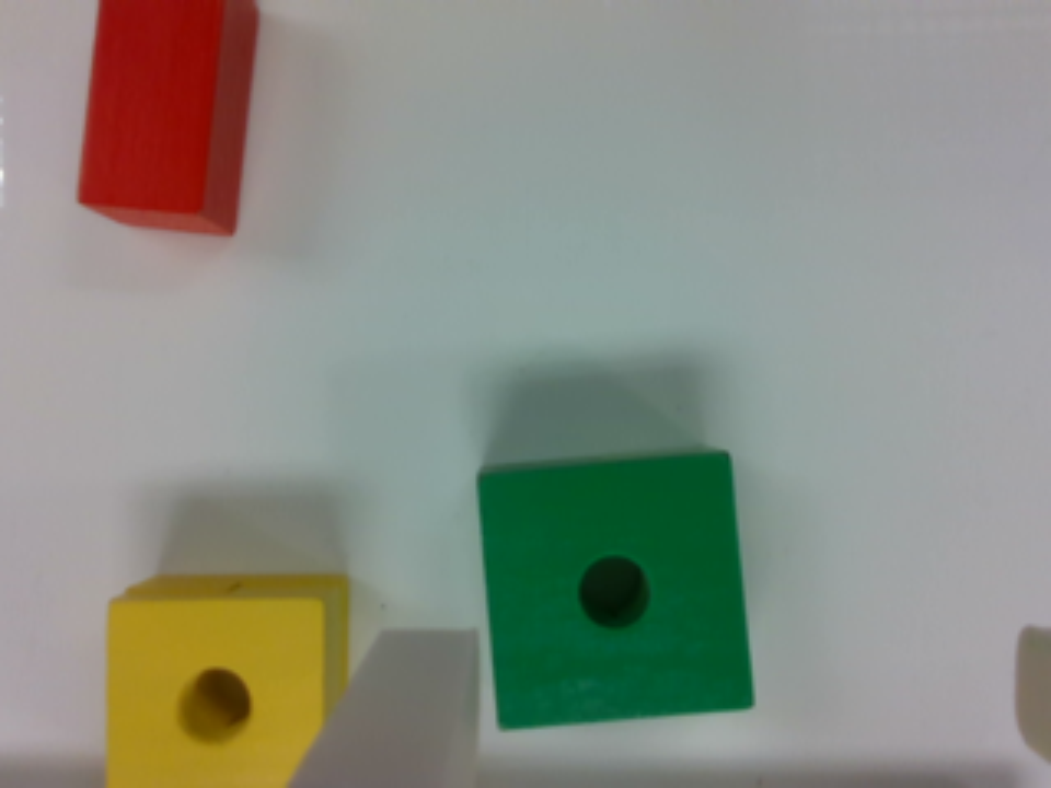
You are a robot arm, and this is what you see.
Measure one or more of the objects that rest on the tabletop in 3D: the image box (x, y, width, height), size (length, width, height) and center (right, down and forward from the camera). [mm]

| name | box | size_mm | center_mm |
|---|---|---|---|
| green block | [480, 450, 272, 279] | [56, 55, 29] | [19, 43, 235] |

